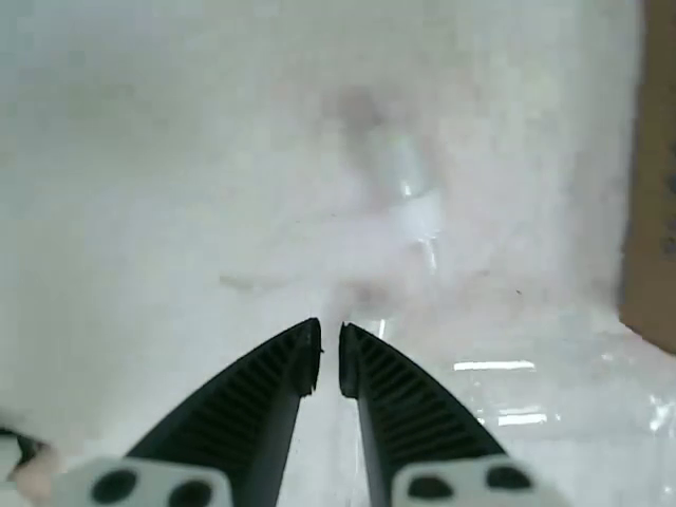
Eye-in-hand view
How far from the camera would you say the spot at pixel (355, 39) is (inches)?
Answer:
7 inches or so.
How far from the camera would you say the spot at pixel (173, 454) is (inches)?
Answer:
3 inches or so.
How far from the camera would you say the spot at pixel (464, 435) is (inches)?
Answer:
3 inches or so.
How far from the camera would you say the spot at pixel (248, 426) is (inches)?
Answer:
4 inches or so.
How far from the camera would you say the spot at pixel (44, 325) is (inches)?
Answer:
7 inches or so.
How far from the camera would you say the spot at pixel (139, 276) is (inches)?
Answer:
7 inches or so.
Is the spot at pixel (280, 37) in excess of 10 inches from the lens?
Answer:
no
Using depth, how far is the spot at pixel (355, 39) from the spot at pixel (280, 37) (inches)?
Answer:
About 1 inch apart.
